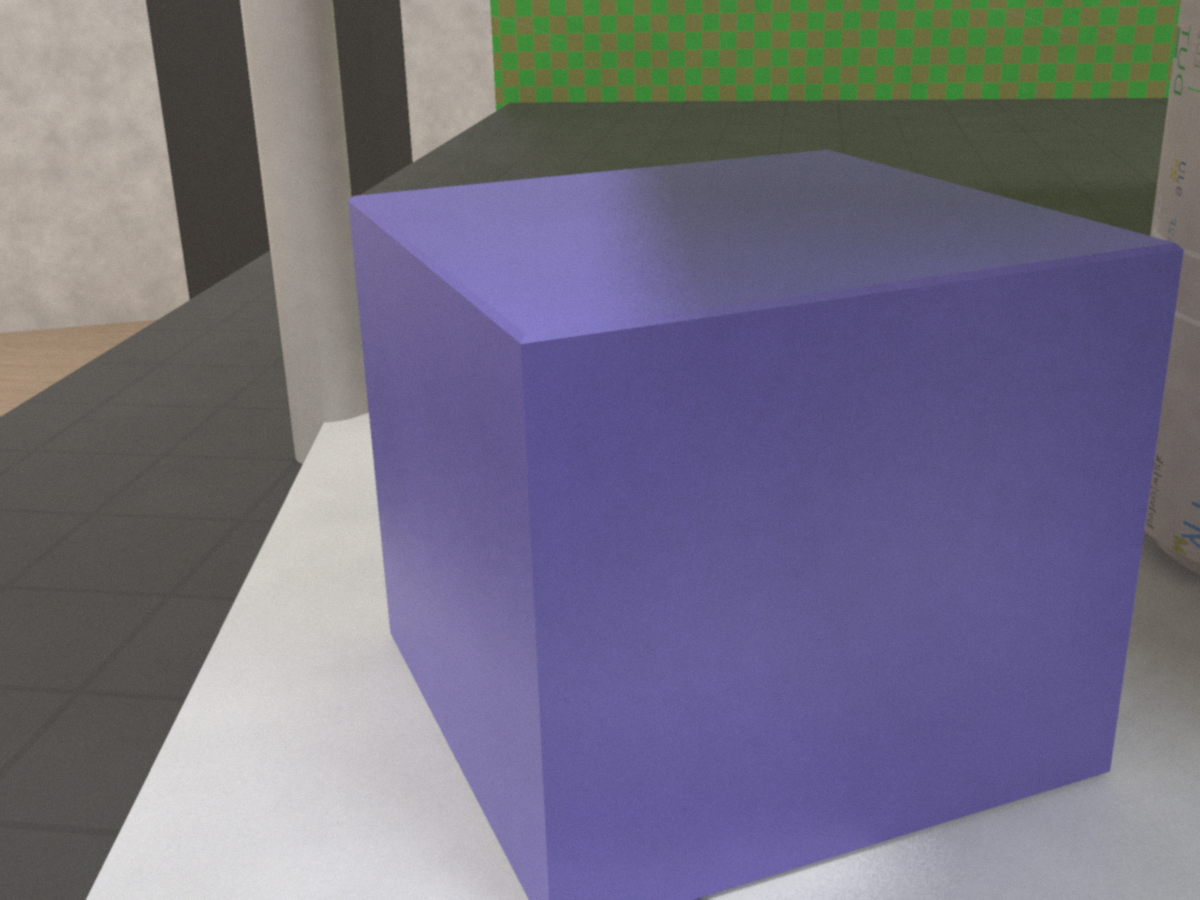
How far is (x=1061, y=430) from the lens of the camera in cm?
17.0

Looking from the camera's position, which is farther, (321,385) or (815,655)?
(321,385)

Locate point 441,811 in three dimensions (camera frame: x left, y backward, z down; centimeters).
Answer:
(2.3, -19.4, 5.3)

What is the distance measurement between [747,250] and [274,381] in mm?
279

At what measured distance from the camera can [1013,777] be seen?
189mm

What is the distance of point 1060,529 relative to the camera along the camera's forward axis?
176mm

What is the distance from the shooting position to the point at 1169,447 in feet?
0.820

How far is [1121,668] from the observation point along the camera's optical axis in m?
0.190

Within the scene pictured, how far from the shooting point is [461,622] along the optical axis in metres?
0.185

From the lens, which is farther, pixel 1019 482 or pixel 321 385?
pixel 321 385

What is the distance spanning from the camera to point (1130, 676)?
0.730 feet

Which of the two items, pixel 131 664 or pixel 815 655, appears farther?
pixel 131 664

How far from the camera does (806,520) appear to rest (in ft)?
0.522

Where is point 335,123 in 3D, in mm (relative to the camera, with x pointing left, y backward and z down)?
(65, -324, -80)

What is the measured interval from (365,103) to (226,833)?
1355 mm

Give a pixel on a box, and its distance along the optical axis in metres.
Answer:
(756, 502), 0.156 metres

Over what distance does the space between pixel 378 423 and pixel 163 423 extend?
192 mm

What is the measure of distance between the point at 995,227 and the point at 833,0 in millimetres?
877
